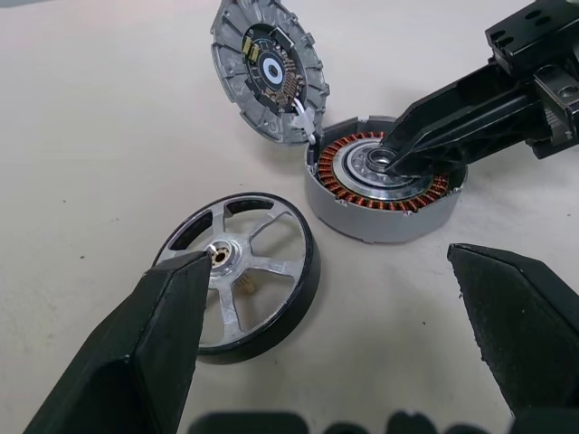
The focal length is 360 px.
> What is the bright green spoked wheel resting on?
The spoked wheel is silver and black, not green, and it rests on a pale, flat surface.
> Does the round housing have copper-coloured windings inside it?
Yes, arranged in a ring.
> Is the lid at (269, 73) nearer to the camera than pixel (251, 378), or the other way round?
Pixel (251, 378).
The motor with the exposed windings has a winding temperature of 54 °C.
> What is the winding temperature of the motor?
The motor's winding temperature is 54 °C.
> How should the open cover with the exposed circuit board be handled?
Gently by its rim, without pulling the wires.
